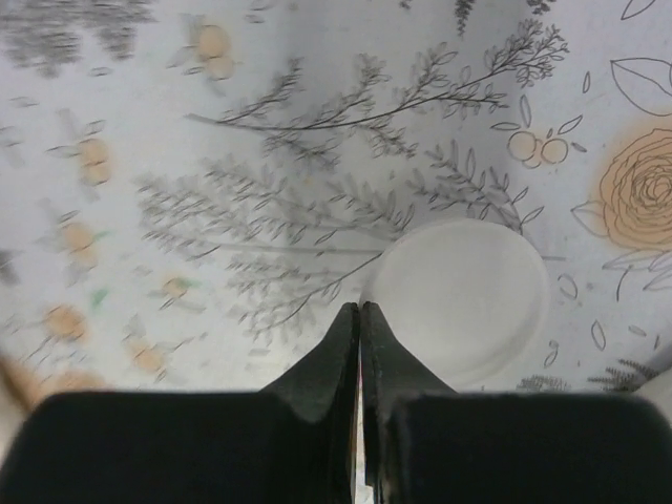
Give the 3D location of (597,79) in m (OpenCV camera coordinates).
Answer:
(0.079, -0.052, 0.132)

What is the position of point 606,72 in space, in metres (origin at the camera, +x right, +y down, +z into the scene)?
(0.081, -0.054, 0.131)

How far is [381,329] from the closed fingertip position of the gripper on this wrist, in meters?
0.034

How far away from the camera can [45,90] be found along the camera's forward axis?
0.535 ft

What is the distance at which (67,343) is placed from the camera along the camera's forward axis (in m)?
0.207

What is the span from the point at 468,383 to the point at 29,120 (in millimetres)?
191

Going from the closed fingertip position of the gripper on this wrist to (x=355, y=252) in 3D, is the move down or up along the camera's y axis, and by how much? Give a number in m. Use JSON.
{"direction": "up", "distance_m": 0.020}

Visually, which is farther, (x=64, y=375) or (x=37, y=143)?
(x=64, y=375)

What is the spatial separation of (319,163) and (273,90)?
28 millimetres

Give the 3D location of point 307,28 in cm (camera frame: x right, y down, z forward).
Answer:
(-0.9, -6.9, 14.1)

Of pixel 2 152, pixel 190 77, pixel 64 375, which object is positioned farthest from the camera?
pixel 64 375

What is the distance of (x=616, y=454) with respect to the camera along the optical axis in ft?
0.098

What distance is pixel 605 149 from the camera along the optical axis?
13.9cm

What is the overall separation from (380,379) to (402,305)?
0.288ft

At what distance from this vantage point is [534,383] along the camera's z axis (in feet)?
0.576

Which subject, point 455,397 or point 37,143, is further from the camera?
point 37,143

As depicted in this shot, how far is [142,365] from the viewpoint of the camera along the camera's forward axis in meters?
0.204

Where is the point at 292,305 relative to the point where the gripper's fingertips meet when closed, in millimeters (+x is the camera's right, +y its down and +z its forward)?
(-25, 1, 31)

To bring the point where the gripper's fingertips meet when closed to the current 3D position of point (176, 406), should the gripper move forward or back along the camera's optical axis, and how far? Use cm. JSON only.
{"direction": "back", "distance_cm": 11.4}

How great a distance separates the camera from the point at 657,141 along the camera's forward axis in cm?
13.5

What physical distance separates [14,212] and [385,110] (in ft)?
0.493

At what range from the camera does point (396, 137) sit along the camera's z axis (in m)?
0.149

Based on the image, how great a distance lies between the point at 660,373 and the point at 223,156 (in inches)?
7.17

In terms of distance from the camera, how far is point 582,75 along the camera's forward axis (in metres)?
0.132

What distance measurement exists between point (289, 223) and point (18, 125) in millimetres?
104

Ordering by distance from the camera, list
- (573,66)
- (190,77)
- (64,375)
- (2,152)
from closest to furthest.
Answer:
(573,66) < (190,77) < (2,152) < (64,375)

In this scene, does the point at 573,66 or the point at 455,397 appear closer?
the point at 455,397
